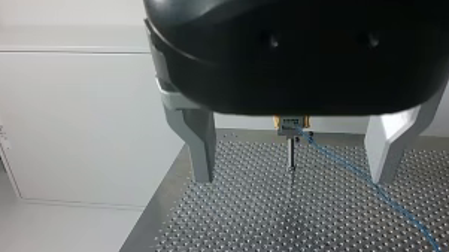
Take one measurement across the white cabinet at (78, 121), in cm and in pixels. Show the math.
True span ≈ 74.8 cm
Opposite edges: (46, 26), (106, 204)
Apparent span = √((106 − 46)² + (204 − 26)²) = 188 px
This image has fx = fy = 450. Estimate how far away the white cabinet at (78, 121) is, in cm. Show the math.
Distance = focal length × true span ÷ apparent span = 450 × 74.8 ÷ 188 = 179.0 cm
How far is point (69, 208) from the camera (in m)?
1.948
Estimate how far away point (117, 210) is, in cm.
191.3
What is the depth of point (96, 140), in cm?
176.9
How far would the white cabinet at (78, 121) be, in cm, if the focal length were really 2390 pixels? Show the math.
Distance = focal length × true span ÷ apparent span = 2390 × 74.8 ÷ 188 = 950.9 cm
